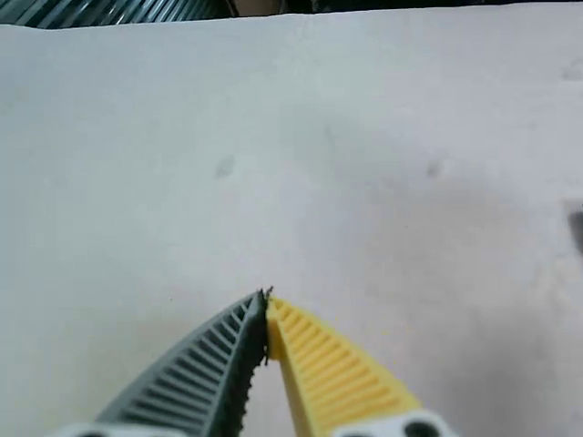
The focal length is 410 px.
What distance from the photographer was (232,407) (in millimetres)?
93

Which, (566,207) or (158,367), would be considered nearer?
(158,367)

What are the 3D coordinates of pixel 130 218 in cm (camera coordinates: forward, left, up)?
(28.2, 11.0, 0.2)

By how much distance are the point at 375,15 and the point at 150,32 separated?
22.6 cm

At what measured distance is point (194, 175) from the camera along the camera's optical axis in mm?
297

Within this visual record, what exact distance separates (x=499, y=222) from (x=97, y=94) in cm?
34.6

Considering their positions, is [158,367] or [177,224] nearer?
[158,367]

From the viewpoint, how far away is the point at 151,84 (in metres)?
0.370

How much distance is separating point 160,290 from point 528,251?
0.210 metres

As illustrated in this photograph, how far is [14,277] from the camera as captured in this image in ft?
0.878

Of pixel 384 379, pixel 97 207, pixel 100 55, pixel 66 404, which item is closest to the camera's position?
pixel 384 379

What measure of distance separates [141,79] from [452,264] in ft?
1.021

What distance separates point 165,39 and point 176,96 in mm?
95

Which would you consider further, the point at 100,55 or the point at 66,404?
the point at 100,55

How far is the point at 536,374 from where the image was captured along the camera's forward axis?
19.0 cm

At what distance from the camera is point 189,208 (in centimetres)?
28.0

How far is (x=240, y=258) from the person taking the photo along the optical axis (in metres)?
0.251

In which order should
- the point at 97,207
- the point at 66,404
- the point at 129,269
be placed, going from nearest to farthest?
the point at 66,404, the point at 129,269, the point at 97,207

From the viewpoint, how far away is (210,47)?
390 mm

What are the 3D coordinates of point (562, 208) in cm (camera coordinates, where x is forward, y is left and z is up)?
(23.6, -15.5, 0.7)

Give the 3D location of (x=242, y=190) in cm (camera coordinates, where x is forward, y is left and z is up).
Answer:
(28.2, 3.4, 2.0)

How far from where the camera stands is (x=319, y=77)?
34.0cm

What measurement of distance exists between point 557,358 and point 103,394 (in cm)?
22.5
